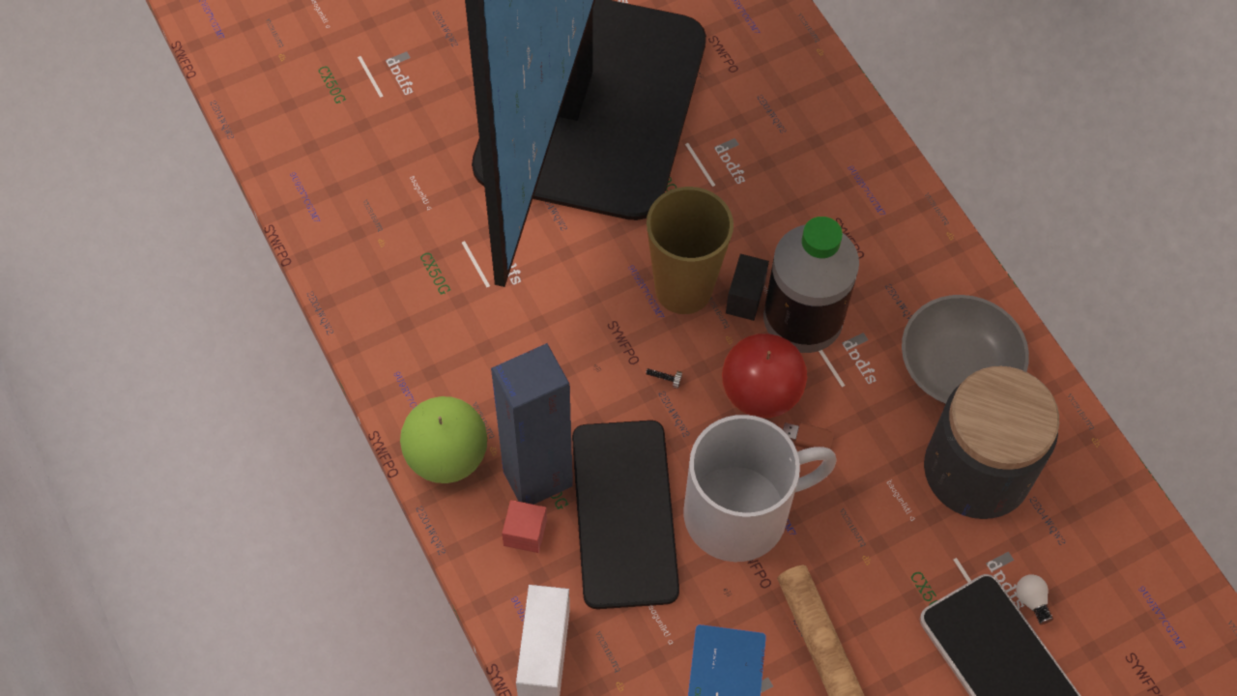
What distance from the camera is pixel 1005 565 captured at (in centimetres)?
135.5

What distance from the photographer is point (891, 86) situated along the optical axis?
91.26 inches

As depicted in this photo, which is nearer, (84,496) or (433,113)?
(433,113)

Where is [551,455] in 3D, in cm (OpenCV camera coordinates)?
(-5.0, 8.1, 130.5)

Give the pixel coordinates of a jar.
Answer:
(992, 442)

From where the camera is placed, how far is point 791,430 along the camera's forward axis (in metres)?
1.397

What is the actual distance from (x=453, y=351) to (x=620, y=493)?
0.619 ft

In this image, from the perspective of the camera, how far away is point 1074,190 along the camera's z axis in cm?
224.7

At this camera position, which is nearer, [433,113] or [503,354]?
[503,354]

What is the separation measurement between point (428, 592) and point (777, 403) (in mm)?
750

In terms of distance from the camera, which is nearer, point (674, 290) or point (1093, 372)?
point (674, 290)

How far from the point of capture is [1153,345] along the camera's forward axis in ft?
7.044

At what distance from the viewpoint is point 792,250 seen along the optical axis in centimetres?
135.0

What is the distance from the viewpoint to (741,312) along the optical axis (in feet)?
4.734

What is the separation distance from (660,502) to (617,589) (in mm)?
79

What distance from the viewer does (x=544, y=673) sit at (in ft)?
4.136

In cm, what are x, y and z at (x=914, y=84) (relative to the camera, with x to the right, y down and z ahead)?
(39.5, -35.2, 232.0)

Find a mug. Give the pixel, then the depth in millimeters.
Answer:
(745, 481), 1380 millimeters

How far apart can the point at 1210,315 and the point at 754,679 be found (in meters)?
1.106
